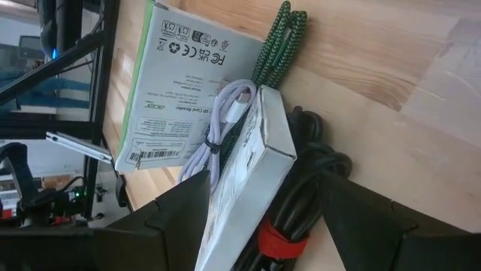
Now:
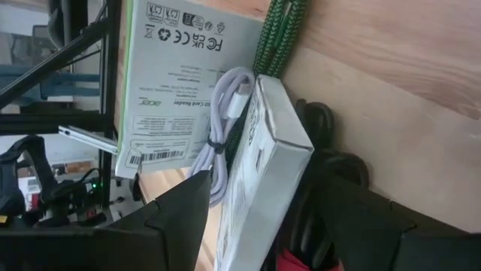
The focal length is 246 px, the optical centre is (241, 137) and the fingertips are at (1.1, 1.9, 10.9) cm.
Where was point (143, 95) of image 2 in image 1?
[149, 99]
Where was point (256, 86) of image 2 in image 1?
[257, 95]
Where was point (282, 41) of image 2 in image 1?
[281, 59]
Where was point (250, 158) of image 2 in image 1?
[243, 158]
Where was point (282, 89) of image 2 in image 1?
[279, 99]
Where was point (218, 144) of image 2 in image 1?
[214, 144]
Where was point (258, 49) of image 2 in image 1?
[257, 65]
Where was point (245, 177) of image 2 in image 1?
[237, 173]
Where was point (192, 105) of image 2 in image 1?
[191, 111]
